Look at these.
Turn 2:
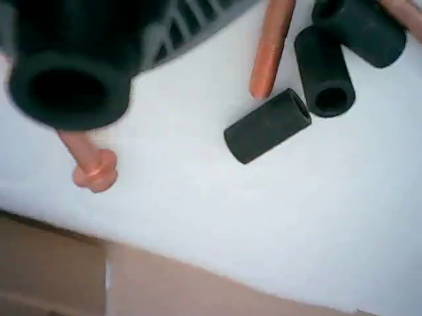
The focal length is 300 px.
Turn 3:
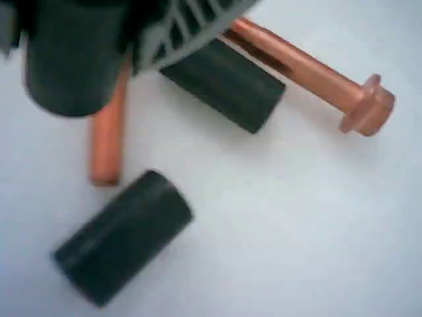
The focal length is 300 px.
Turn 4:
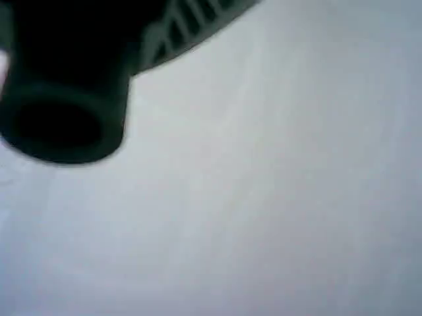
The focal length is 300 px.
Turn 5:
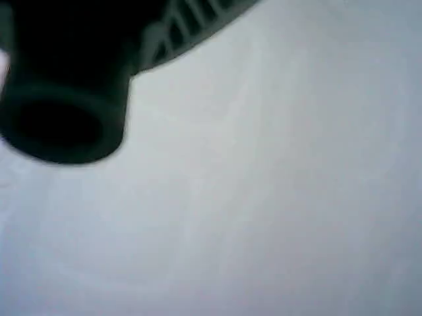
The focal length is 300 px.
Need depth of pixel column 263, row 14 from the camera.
roughly 25.1 centimeters
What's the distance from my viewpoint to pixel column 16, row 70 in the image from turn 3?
roughly 19.2 centimeters
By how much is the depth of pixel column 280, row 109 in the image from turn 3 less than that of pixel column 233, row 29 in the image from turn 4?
6.5 centimeters
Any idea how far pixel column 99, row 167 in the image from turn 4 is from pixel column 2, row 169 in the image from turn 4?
roughly 8.7 centimeters
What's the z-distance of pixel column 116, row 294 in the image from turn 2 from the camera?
roughly 21.1 centimeters
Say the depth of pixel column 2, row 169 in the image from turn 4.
roughly 26.8 centimeters
